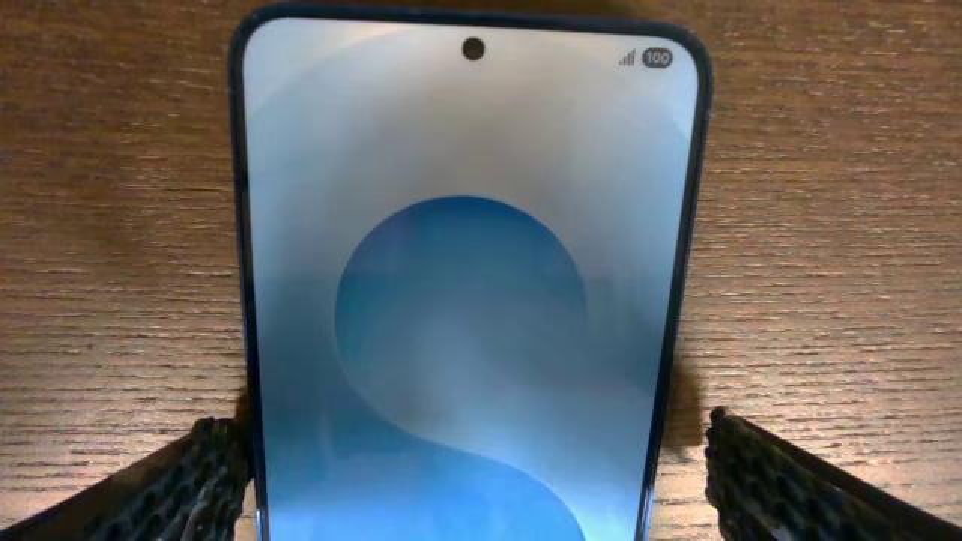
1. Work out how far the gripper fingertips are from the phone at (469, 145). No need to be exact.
It measures 6 centimeters.
